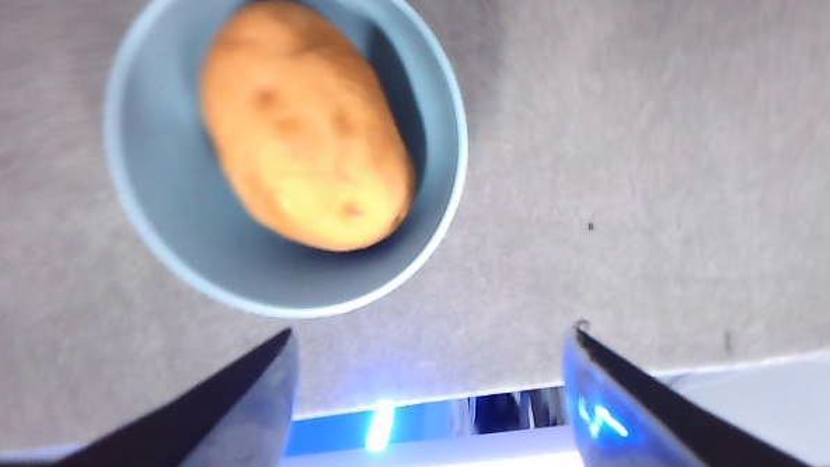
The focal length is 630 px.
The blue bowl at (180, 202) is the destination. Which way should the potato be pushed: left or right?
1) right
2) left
2)
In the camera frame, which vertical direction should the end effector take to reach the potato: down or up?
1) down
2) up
2)
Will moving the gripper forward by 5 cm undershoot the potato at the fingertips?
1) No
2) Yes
2)
